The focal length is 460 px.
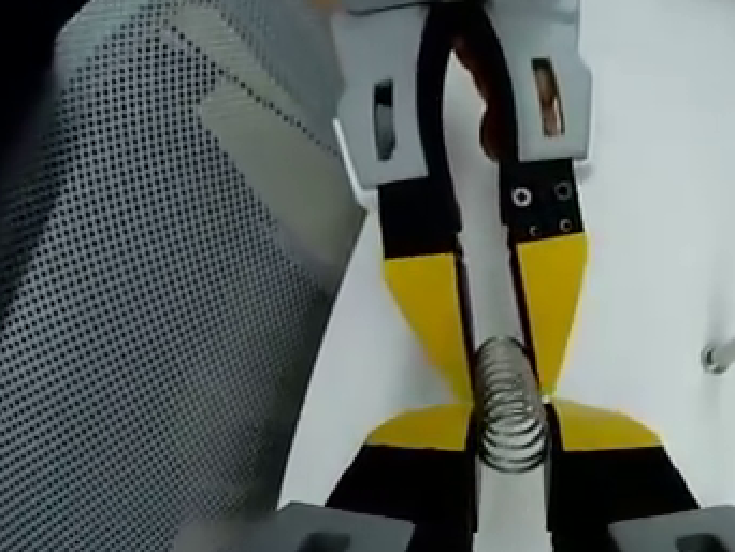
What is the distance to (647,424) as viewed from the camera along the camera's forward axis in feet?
0.585

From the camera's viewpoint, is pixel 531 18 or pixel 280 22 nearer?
pixel 531 18

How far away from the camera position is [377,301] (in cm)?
24.1

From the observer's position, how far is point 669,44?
0.254 meters

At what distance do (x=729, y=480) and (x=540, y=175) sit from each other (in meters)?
0.183

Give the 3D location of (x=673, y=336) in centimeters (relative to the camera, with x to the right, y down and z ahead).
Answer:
(14.9, 3.6, 18.9)

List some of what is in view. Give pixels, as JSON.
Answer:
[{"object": "spring", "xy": [512, 411]}]

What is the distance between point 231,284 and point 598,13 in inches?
12.98

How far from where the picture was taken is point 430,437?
0.096 m

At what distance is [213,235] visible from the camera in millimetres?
223

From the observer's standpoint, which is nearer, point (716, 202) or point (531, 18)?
point (531, 18)

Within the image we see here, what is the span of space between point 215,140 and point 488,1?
151 mm

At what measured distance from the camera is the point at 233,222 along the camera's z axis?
0.233 meters

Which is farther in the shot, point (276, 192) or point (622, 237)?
point (276, 192)

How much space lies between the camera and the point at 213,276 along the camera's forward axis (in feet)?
0.743

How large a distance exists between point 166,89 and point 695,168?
295mm

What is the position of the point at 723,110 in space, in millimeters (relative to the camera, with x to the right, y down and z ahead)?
(236, -109, 223)

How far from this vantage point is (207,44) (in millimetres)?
191
